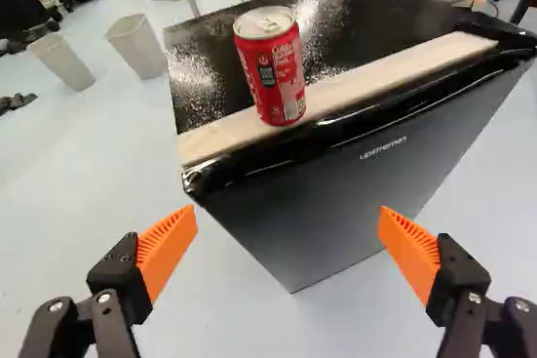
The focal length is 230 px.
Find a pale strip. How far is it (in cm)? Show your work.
Position in the image: (402, 76)
Endpoints: (179, 152), (480, 38)
Size in pixels = √((480 - 179)² + (152 - 38)²) = 322 px
Real size ≈ 42.6 cm
Distance from the camera = focal length · real size / size in pixels = 230 · 42.6 / 322 = 30.4 cm
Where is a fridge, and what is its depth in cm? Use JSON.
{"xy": [348, 195], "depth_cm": 38.2}
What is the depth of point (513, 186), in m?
0.997
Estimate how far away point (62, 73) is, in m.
1.860
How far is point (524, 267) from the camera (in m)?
0.815
